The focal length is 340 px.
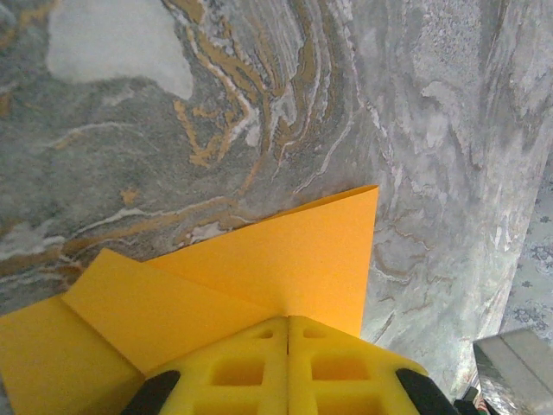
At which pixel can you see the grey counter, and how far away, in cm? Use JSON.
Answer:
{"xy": [363, 95], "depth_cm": 9.8}

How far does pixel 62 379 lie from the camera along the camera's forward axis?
0.053 m

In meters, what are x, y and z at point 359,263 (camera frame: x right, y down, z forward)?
(0.027, 0.019, 0.118)

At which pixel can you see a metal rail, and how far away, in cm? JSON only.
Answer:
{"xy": [514, 363], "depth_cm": 12.6}

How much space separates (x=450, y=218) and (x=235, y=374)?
0.164 metres

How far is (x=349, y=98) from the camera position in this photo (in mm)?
94

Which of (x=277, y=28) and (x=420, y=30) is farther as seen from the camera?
(x=420, y=30)

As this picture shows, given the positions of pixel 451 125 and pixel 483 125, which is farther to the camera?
pixel 483 125

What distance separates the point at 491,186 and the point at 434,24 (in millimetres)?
172

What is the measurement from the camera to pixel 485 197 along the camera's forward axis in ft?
0.804

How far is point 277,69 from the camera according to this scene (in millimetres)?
72

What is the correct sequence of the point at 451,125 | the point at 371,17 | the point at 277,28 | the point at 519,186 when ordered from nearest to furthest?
the point at 277,28
the point at 371,17
the point at 451,125
the point at 519,186

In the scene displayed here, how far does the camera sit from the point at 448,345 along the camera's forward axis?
10.65 inches

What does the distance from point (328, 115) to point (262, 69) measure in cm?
2.6

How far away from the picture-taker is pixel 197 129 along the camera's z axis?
0.062 metres

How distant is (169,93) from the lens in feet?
0.184

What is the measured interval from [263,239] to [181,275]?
0.071 ft

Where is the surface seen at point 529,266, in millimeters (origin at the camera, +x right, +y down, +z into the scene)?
(428, 101, 578)

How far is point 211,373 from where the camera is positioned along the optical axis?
0.065 meters
